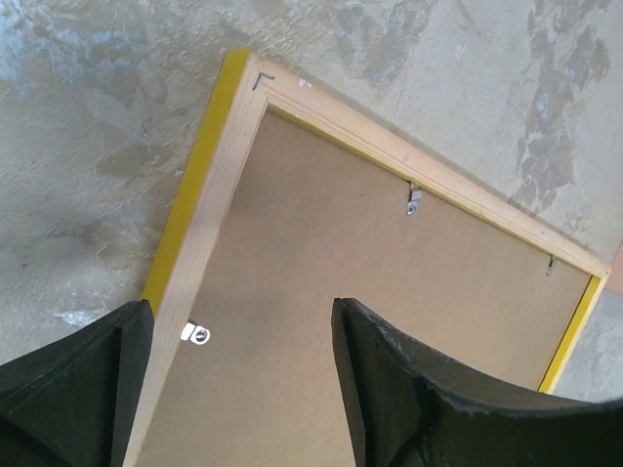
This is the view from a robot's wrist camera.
**Question:** Tell the distance of the fingers tips to the brown backing board at [320, 237]. I need it in m. Answer in a sentence.
**Answer:** Distance from the claw tips to the brown backing board at [320, 237] is estimated at 0.080m.

**Question:** Q: how far are the fingertips from the small metal clip at [415, 195] (m)? Answer in a sentence.
**Answer:** Distance from the claw tips to the small metal clip at [415, 195] is estimated at 0.137m.

